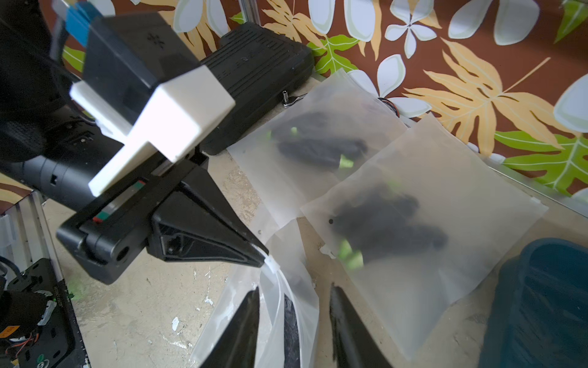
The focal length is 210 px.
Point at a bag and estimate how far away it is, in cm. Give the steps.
Position in the image: (313, 144)
Opposite edges: (254, 188), (379, 101)
Size in the image = √((379 − 254)² + (188 − 101)²) = 152 px
Actual size ≈ 33.7 cm
Depth = focal length × actual size / size in the image = 210 × 33.7 / 152 = 46.6 cm
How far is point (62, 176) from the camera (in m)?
0.128
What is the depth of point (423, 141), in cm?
42.0
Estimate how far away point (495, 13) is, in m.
0.301
